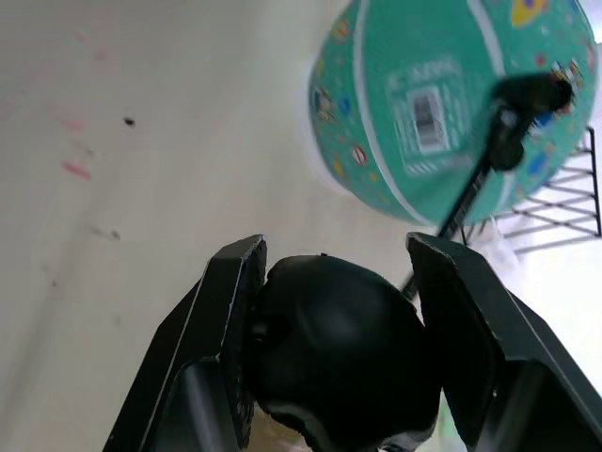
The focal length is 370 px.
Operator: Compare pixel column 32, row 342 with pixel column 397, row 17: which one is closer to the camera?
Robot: pixel column 32, row 342
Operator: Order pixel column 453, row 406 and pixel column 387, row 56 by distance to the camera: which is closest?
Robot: pixel column 453, row 406
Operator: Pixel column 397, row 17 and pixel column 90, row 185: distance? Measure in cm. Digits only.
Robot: 17.0
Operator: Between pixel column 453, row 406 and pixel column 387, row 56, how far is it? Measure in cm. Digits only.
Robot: 17.0
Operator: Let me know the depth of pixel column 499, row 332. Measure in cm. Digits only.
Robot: 5.9
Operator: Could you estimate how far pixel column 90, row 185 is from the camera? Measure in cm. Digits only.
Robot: 16.5
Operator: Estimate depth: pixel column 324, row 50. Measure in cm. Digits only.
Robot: 22.6
